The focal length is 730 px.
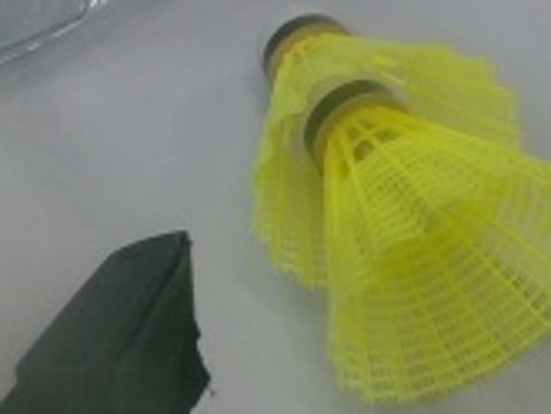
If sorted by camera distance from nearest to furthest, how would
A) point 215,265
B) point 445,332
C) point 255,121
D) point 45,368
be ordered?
point 45,368 → point 445,332 → point 215,265 → point 255,121

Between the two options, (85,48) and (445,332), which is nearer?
(445,332)

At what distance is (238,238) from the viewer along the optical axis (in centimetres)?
19.7

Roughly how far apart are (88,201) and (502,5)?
0.139 metres

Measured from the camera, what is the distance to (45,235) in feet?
0.688

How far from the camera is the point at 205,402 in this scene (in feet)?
0.573

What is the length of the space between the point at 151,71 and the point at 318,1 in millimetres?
59

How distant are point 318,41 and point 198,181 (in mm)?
53

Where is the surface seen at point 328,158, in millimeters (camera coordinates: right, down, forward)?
(12, -11, 165)

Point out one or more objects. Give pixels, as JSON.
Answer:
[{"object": "shuttlecocks", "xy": [419, 238]}]

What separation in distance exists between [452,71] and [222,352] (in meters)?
0.087

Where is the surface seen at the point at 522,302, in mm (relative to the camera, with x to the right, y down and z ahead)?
(59, 23, 167)

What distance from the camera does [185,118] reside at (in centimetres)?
22.3

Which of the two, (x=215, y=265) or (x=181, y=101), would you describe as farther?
(x=181, y=101)

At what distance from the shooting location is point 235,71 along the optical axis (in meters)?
0.229

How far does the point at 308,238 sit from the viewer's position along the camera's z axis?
0.171 metres

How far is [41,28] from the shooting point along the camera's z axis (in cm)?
25.3

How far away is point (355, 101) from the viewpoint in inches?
6.65
